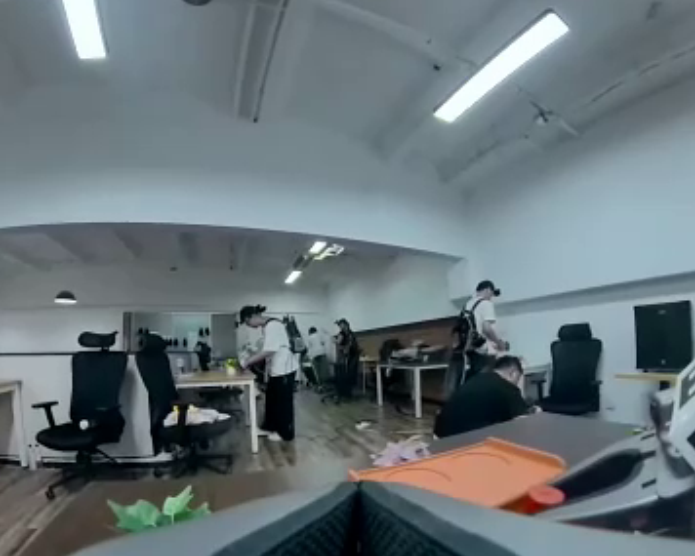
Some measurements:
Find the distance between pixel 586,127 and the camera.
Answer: It's about 8.0 ft away.
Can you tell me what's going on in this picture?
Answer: Several people are standing or bending over around desks in a white-walled office with black chairs, while an orange tray and a green leafy item sit close to the camera.
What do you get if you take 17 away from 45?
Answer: 28
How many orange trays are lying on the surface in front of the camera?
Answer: There is one orange tray there.
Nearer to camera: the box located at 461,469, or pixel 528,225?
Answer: The box located at 461,469.
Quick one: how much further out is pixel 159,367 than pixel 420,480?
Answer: Just about 5.7 ft.
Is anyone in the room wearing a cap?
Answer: Yes, the standing person in a white shirt near the middle has a dark cap on.
